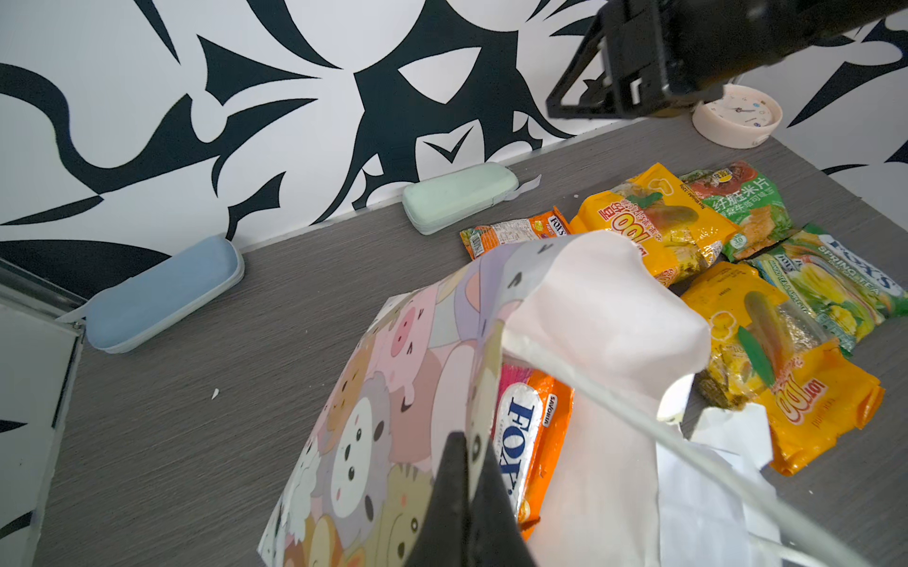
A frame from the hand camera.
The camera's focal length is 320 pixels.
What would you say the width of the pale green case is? 70 millimetres
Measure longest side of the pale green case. 170 millimetres
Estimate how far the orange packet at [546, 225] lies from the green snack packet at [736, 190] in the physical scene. 280 millimetres
